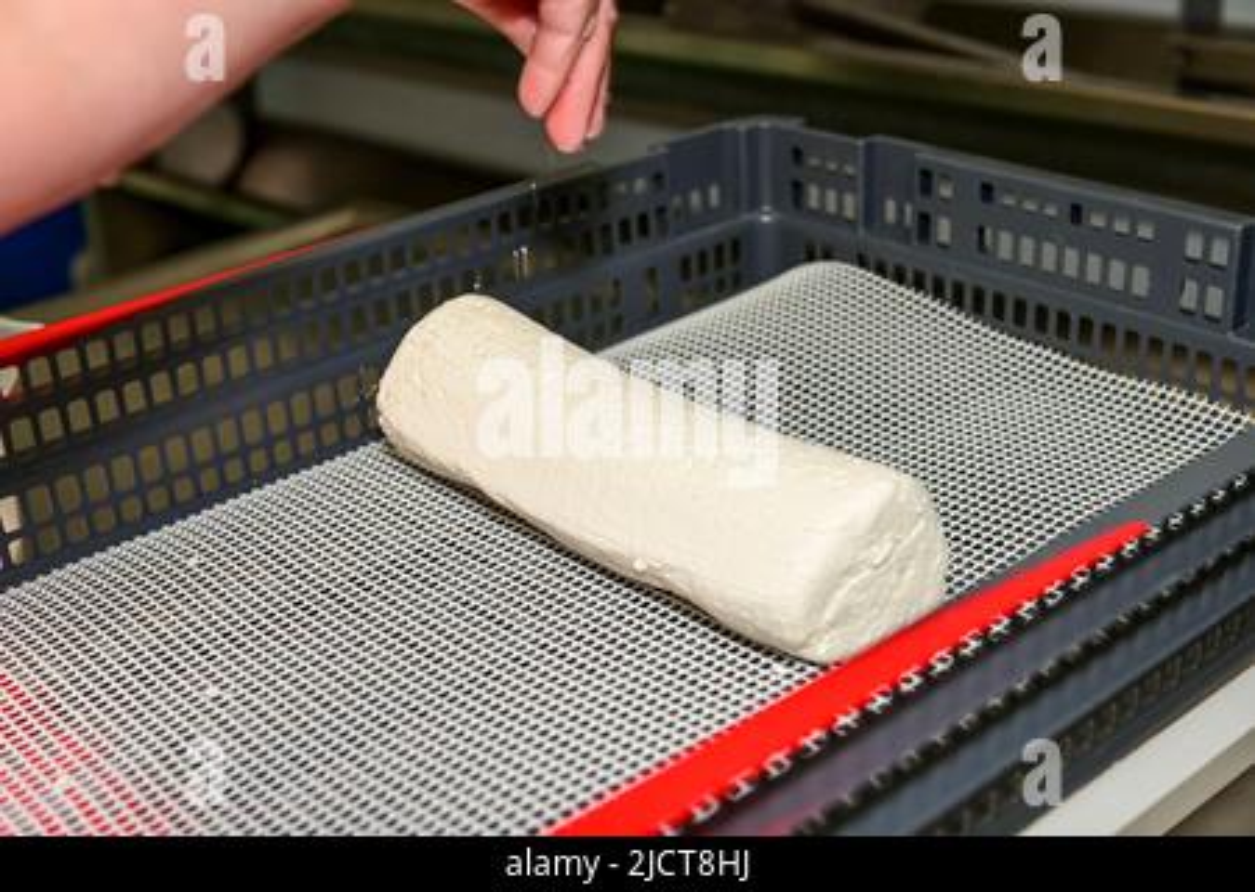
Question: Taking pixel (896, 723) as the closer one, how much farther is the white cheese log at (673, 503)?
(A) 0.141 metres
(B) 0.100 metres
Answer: A

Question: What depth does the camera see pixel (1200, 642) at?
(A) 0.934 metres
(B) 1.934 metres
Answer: A

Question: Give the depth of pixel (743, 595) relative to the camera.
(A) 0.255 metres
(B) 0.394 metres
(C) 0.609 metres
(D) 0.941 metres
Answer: D

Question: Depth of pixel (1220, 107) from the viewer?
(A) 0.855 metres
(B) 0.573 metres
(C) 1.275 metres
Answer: C

